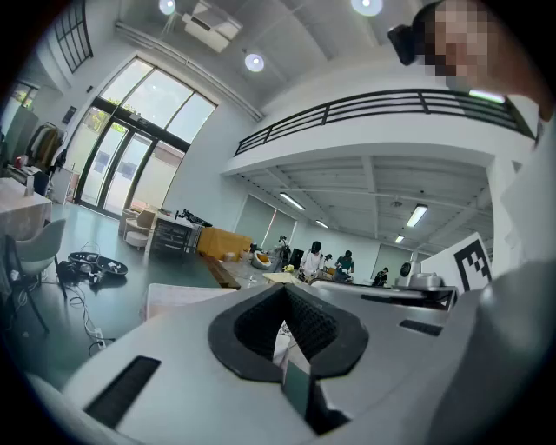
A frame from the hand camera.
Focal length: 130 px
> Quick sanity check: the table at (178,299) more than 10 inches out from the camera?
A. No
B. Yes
B. Yes
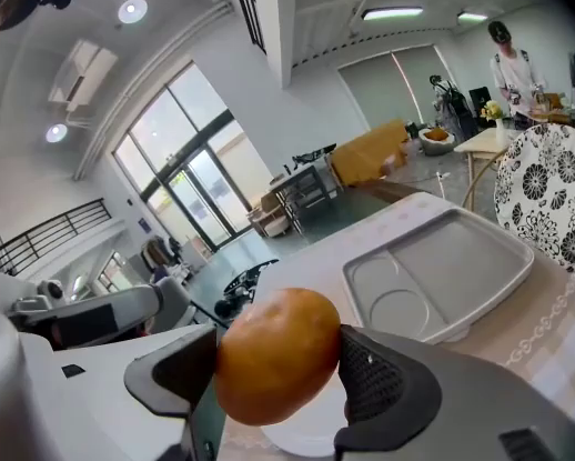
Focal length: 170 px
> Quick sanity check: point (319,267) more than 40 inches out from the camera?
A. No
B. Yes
A. No
